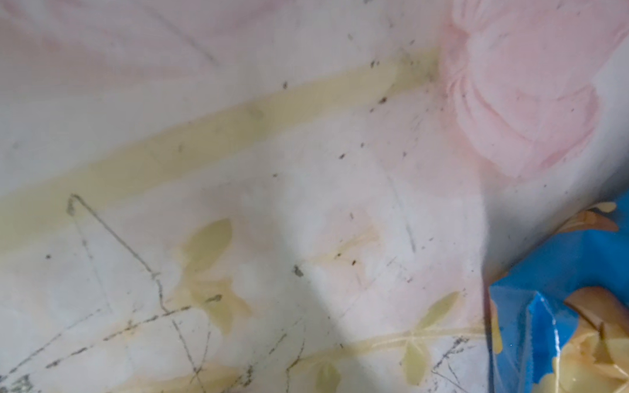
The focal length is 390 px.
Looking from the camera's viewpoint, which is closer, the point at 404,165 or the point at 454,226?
the point at 404,165

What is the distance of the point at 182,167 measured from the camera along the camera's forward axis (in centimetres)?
10.7

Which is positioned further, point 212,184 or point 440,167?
point 440,167

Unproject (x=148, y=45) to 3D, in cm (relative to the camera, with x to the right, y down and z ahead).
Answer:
(-3.9, -3.2, 9.6)

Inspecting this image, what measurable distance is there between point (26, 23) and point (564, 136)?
195 mm

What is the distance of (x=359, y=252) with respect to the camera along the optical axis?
0.146 metres

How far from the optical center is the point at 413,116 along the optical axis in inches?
5.45

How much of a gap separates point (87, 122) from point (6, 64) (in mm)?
17

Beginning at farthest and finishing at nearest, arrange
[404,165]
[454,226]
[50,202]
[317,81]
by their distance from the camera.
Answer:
1. [454,226]
2. [404,165]
3. [317,81]
4. [50,202]

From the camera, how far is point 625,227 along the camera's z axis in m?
0.179

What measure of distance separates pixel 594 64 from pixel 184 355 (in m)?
0.195

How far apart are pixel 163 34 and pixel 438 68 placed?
0.284 feet

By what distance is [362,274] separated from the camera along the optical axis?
0.150 metres

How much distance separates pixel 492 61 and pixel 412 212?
0.057 metres

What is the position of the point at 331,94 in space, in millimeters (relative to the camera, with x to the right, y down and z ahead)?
(5, -28, 122)

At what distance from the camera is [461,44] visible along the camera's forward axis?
13.9cm

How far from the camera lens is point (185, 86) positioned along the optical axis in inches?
4.01

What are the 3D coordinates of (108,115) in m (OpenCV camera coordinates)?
(-0.049, -0.018, 0.095)

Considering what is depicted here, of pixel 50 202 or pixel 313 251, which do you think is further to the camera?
pixel 313 251

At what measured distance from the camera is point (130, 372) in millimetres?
117

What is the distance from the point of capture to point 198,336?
0.124m

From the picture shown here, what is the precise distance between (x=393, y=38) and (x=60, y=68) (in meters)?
0.090

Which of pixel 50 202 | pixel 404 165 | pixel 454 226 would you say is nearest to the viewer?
pixel 50 202
